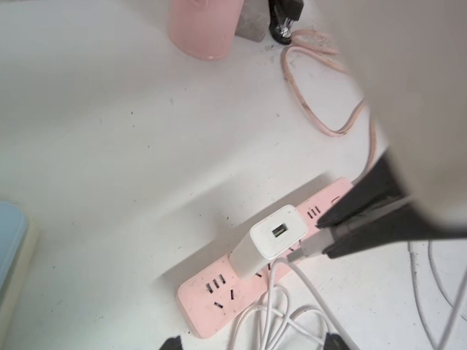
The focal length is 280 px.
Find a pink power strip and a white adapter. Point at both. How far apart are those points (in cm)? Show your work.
Pink power strip: at (215, 294), depth ~ 22.5 cm
White adapter: at (281, 229), depth ~ 20.8 cm
Gap in the image plane ~ 7.3 cm
Depth gap = 22.5 - 20.8 = 1.7 cm
Straight-line distance = sqrt(gap in the image plane**2 + depth gap**2) = sqrt(7.3**2 + 1.7**2) = 7.5 cm
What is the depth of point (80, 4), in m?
0.355
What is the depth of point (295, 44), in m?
0.478
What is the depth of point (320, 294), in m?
0.288
